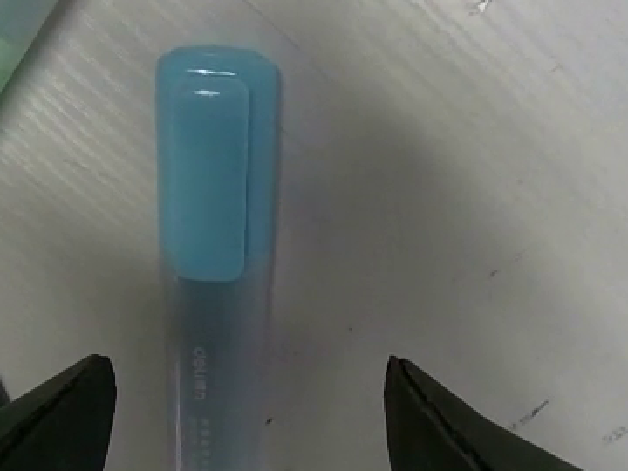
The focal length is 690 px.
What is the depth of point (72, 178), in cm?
15.1
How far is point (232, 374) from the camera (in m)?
0.160
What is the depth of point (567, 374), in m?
0.169
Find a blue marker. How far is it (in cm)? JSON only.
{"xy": [215, 93], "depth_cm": 12.8}
